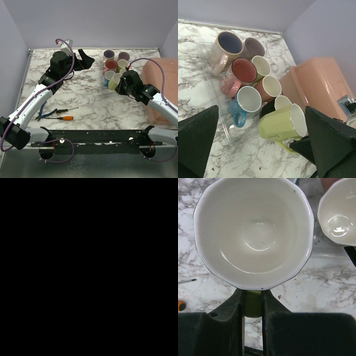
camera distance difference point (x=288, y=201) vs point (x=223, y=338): 47 millimetres
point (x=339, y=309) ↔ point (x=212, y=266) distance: 281 millimetres
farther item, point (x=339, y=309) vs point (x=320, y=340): point (x=339, y=309)
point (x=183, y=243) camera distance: 392 millimetres
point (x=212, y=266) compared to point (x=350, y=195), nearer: point (x=212, y=266)
